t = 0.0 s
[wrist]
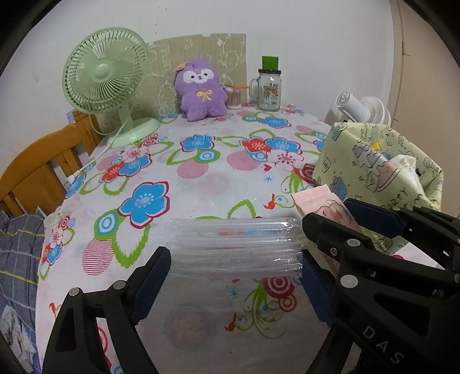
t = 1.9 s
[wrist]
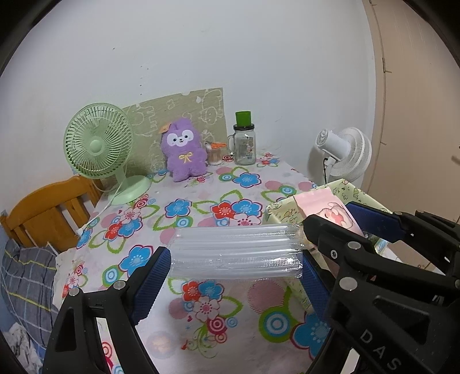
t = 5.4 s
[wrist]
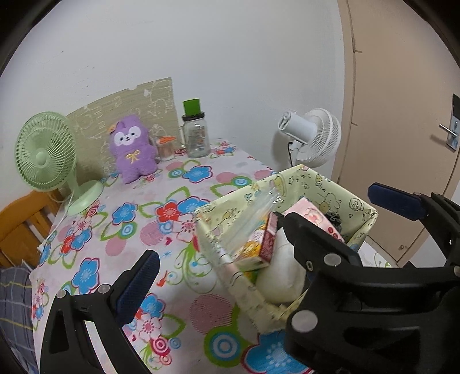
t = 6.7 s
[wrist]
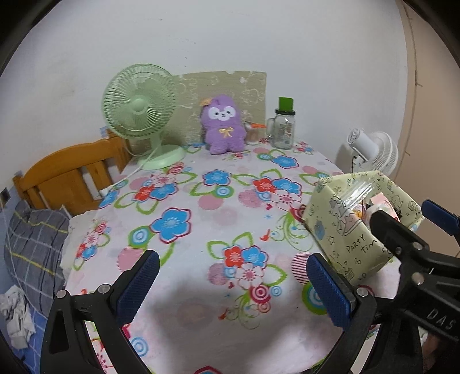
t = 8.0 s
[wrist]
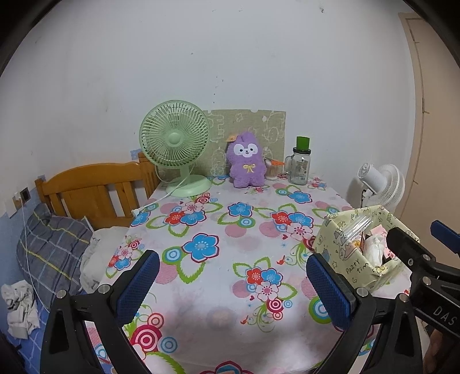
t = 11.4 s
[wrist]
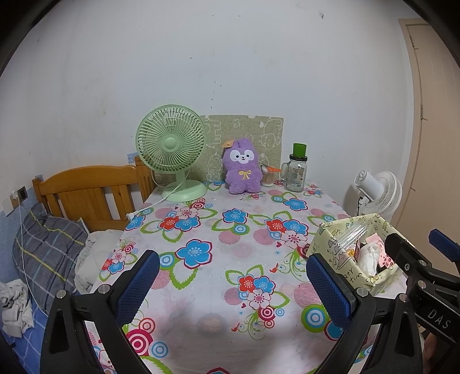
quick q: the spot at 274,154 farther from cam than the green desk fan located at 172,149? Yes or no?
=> yes
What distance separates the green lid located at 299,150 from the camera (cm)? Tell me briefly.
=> Roughly 60.6 centimetres from the viewpoint.
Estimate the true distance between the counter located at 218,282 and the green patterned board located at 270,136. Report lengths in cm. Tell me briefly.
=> Somewhere around 61.4 centimetres.
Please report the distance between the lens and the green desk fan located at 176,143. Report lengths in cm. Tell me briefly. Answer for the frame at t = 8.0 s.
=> Roughly 46.9 centimetres.
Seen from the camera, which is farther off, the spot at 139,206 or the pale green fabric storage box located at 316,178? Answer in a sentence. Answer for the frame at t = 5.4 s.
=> It would be the spot at 139,206.
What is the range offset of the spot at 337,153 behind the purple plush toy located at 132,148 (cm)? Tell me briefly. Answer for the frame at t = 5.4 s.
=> Estimated 64.7 centimetres.
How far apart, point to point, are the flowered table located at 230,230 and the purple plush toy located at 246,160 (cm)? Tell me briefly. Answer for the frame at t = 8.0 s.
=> 29.7 centimetres or so.
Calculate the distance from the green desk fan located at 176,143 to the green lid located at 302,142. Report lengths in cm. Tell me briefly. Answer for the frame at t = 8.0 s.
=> roughly 44.1 centimetres
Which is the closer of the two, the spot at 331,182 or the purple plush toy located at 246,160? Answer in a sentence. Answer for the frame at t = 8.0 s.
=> Pretty sure it's the purple plush toy located at 246,160.
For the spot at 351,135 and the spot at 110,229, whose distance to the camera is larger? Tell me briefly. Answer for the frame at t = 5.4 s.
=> The spot at 351,135, I'd say.
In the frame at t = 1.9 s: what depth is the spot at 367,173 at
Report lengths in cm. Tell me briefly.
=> Roughly 102.4 centimetres.
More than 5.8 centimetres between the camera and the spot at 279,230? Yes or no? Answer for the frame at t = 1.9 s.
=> yes
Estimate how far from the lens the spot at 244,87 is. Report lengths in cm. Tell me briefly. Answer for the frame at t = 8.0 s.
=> Around 60.2 centimetres.
